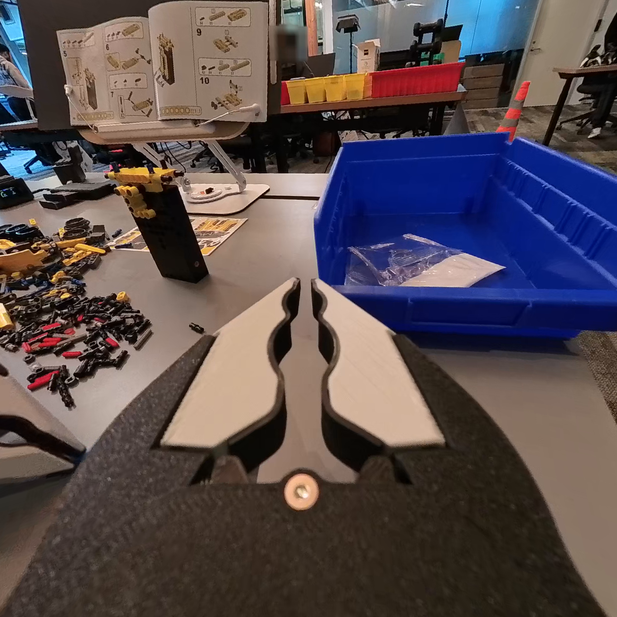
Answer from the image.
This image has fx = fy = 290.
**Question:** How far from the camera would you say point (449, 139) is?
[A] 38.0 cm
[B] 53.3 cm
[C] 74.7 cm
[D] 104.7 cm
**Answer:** A

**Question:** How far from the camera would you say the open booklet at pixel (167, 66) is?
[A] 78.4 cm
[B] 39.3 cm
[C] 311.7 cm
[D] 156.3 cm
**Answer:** B

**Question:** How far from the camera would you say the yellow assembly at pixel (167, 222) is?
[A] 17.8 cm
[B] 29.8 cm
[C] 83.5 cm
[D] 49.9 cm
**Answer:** B

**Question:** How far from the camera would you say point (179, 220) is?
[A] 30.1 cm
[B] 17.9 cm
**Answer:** A

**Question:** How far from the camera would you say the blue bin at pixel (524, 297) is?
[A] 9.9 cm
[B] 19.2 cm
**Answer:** B

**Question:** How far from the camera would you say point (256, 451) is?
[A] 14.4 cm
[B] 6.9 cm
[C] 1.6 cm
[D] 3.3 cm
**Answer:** B

